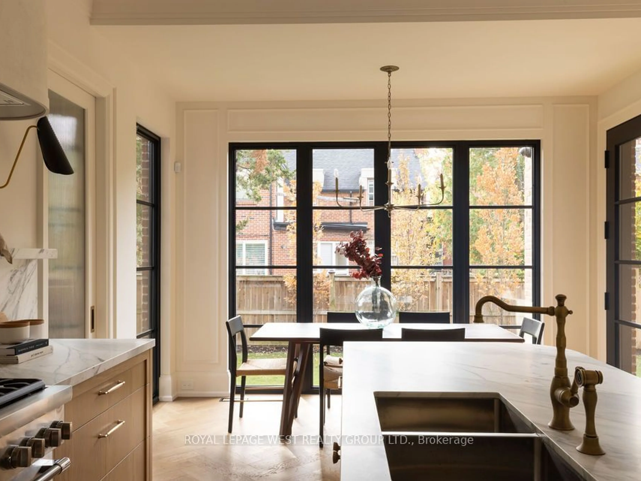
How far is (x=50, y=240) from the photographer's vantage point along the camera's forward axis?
2907 mm

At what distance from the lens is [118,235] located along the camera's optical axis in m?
3.56

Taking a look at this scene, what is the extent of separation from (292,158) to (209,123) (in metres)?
0.78

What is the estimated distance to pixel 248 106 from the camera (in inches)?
196

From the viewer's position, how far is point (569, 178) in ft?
15.7

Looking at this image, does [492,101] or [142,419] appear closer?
[142,419]

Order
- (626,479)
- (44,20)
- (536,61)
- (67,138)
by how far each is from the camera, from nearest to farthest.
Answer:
1. (626,479)
2. (44,20)
3. (67,138)
4. (536,61)

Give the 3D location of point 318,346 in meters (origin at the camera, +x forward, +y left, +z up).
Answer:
(5.27, 0.01, -0.97)

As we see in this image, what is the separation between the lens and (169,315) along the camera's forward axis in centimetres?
482

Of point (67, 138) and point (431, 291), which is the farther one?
point (431, 291)

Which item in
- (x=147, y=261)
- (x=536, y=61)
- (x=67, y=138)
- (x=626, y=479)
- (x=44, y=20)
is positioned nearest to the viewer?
(x=626, y=479)

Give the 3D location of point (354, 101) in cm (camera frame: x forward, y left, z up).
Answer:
(493, -30, 120)

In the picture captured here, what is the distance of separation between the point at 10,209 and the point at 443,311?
3259 millimetres

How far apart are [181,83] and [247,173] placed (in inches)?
40.0

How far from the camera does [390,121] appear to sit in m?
4.91

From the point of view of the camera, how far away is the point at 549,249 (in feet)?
15.8

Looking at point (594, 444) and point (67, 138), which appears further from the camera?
point (67, 138)

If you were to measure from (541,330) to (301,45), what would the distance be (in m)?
2.45

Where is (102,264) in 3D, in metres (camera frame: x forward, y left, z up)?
(3.44, 1.31, -0.14)

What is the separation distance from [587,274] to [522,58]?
201 centimetres

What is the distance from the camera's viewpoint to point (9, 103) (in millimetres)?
1972

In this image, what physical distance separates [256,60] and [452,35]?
131 cm

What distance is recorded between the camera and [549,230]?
15.8ft
